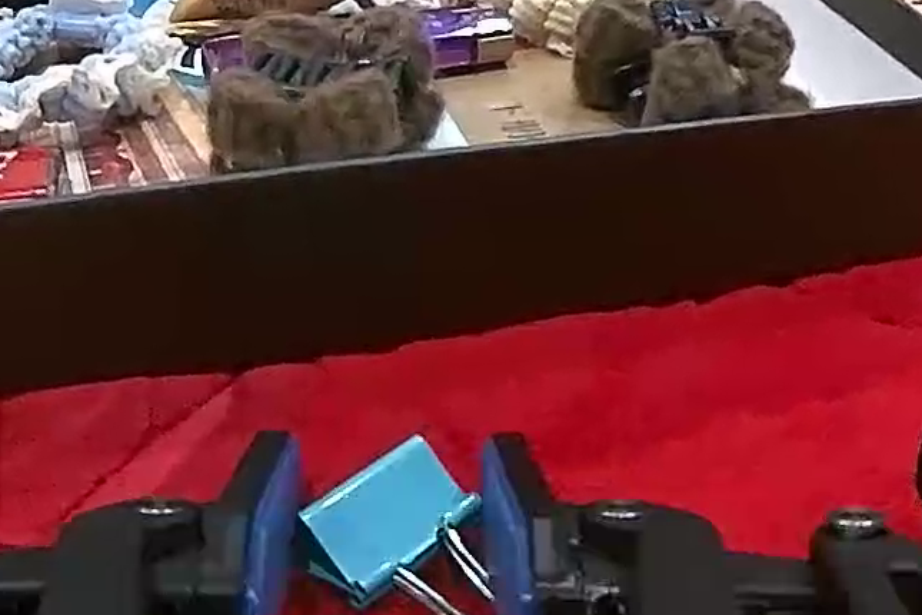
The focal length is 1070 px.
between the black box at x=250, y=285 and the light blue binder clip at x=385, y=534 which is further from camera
the black box
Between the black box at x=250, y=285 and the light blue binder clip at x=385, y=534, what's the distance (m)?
~0.058 metres
